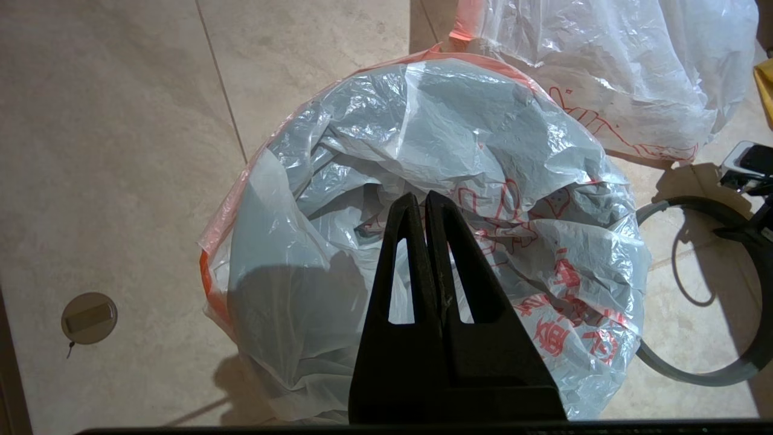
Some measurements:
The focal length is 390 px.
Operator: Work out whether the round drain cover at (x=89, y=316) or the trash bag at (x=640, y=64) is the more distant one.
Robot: That would be the round drain cover.
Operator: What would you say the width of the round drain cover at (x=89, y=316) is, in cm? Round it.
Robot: Close to 6 centimetres.
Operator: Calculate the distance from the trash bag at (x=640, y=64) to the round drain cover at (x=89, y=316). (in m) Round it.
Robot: It comes to 0.68 metres.
